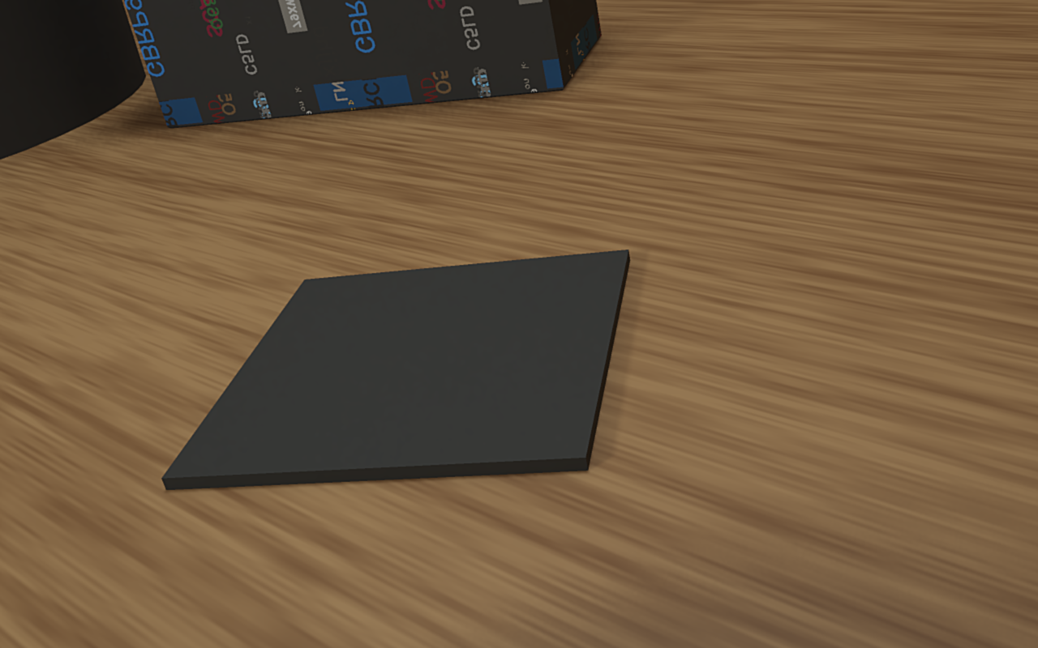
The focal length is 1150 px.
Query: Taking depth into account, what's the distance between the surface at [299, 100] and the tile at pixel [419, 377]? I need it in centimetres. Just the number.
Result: 23.1
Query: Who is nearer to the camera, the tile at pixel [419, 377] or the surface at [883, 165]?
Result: tile at pixel [419, 377]
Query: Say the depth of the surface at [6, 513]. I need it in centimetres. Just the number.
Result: 23.1
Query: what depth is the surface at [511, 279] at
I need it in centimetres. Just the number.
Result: 27.6
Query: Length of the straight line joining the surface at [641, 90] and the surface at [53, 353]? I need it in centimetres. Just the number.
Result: 21.0
